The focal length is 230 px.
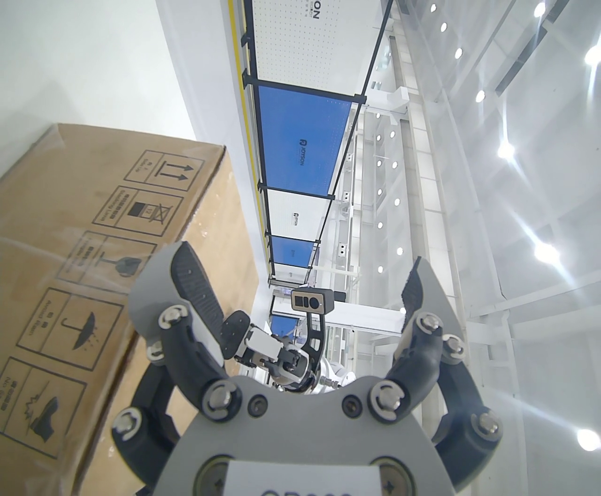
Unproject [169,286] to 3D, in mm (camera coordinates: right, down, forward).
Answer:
(-52, 14, 83)

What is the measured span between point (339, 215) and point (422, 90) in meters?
5.565

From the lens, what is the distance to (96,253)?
12.8 centimetres

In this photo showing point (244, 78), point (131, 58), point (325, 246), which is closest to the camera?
point (131, 58)

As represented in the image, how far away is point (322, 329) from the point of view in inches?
14.07

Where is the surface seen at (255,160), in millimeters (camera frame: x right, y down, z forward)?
(-654, -1134, 2872)

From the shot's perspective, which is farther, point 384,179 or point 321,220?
point 384,179

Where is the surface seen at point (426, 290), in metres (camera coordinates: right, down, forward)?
(0.046, 0.016, 0.085)

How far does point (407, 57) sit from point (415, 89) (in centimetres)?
140.6

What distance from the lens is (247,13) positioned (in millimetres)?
1621

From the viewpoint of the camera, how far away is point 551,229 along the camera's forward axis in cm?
423.5

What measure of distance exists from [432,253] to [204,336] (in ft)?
27.902

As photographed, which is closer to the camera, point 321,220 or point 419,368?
point 419,368

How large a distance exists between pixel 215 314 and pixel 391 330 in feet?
25.730

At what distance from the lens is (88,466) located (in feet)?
0.289

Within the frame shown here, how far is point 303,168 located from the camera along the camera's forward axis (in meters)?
2.916

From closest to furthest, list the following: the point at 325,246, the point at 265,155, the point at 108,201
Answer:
the point at 108,201 < the point at 265,155 < the point at 325,246

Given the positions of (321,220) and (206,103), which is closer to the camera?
(206,103)

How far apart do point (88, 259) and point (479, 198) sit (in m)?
8.215

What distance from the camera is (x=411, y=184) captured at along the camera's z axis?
27.644 feet

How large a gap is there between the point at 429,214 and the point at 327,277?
409.4 cm

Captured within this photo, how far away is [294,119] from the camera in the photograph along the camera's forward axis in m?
2.353

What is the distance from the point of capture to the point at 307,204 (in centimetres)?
350.5
